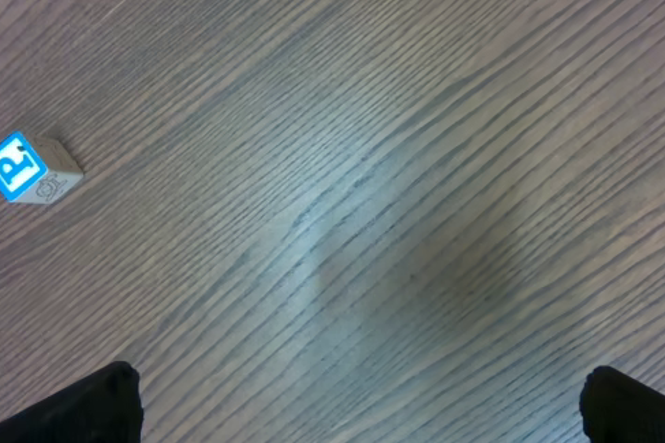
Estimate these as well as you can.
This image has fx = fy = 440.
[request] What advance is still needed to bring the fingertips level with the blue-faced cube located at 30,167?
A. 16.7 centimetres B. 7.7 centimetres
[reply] A
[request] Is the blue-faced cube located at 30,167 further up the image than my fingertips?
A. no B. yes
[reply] B
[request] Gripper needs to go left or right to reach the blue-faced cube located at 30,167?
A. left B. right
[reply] A
